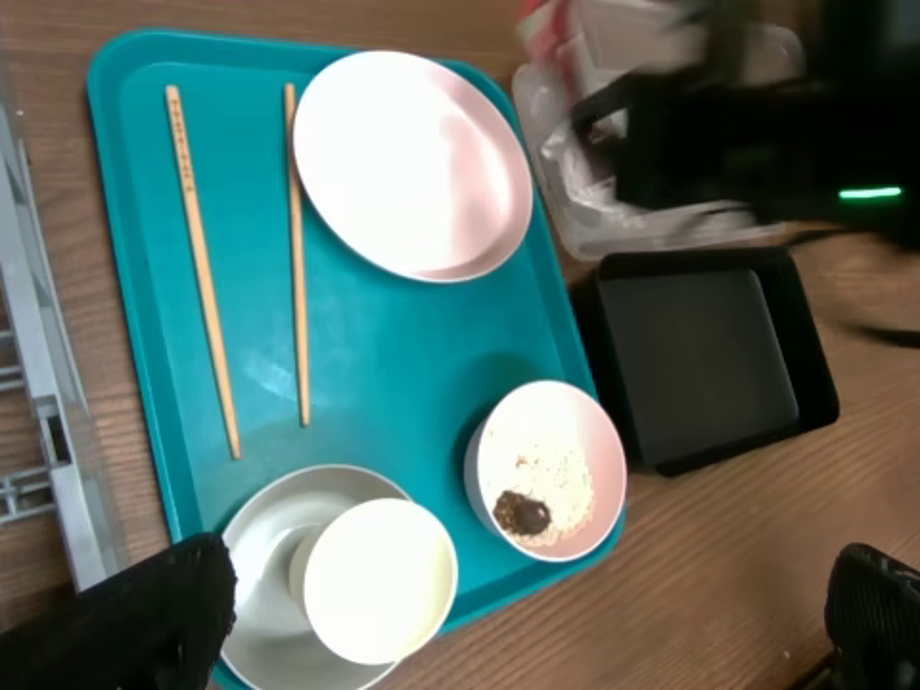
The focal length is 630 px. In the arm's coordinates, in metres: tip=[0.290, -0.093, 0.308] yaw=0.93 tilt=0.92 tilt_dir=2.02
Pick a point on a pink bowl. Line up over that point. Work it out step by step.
Pink bowl: pixel (545, 405)
Spot straight below the gripper: (241, 555)
Error right in the picture ≈ 0.186 m
Error up in the picture ≈ 0.105 m
Picture right, in the arm's axes = (cos(yaw), sin(yaw)) = (cos(0.93), sin(0.93)) = (0.598, 0.802)
Picture up, in the arm's axes = (-sin(yaw), cos(yaw)) = (-0.802, 0.598)
Move = error right × picture right + error up × picture up = 0.186 × (0.598, 0.802) + 0.105 × (-0.802, 0.598) = (0.027, 0.212) m
New position = tip + move = (0.290, -0.093) + (0.027, 0.212) = (0.317, 0.119) m
Length of the move = √(0.027² + 0.212²) = 0.214 m
Already lined up (within 0.02 m)? 0.214 ≥ 0.02, so no
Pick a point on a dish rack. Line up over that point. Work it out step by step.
Dish rack: pixel (60, 487)
Spot straight below the gripper: (241, 555)
Error right in the picture ≈ -0.082 m
Error up in the picture ≈ 0.025 m
Picture right, in the arm's axes = (cos(yaw), sin(yaw)) = (cos(0.93), sin(0.93)) = (0.598, 0.802)
Picture up, in the arm's axes = (-sin(yaw), cos(yaw)) = (-0.802, 0.598)
Move = error right × picture right + error up × picture up = -0.082 × (0.598, 0.802) + 0.025 × (-0.802, 0.598) = (-0.069, -0.051) m
New position = tip + move = (0.290, -0.093) + (-0.069, -0.051) = (0.221, -0.144) m
Length of the move = √((-0.069)² + (-0.051)²) = 0.086 m
Already lined up (within 0.02 m)? 0.086 ≥ 0.02, so no
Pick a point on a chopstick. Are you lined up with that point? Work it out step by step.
Chopstick: pixel (171, 89)
Spot straight below the gripper: (241, 555)
Error right in the picture ≈ -0.084 m
Error up in the picture ≈ 0.283 m
Picture right, in the arm's axes = (cos(yaw), sin(yaw)) = (cos(0.93), sin(0.93)) = (0.598, 0.802)
Picture up, in the arm's axes = (-sin(yaw), cos(yaw)) = (-0.802, 0.598)
Move = error right × picture right + error up × picture up = -0.084 × (0.598, 0.802) + 0.283 × (-0.802, 0.598) = (-0.277, 0.102) m
New position = tip + move = (0.290, -0.093) + (-0.277, 0.102) = (0.013, 0.009) m
Length of the move = √((-0.277)² + 0.102²) = 0.295 m
Lined up (within 0.02 m)? 0.295 ≥ 0.02, so no
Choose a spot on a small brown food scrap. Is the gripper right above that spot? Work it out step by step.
Small brown food scrap: pixel (520, 514)
Spot straight below the gripper: (241, 555)
Error right in the picture ≈ 0.170 m
Error up in the picture ≈ 0.028 m
Picture right, in the arm's axes = (cos(yaw), sin(yaw)) = (cos(0.93), sin(0.93)) = (0.598, 0.802)
Picture up, in the arm's axes = (-sin(yaw), cos(yaw)) = (-0.802, 0.598)
Move = error right × picture right + error up × picture up = 0.170 × (0.598, 0.802) + 0.028 × (-0.802, 0.598) = (0.079, 0.153) m
New position = tip + move = (0.290, -0.093) + (0.079, 0.153) = (0.369, 0.060) m
Length of the move = √(0.079² + 0.153²) = 0.172 m
Lined up (within 0.02 m)? 0.172 ≥ 0.02, so no
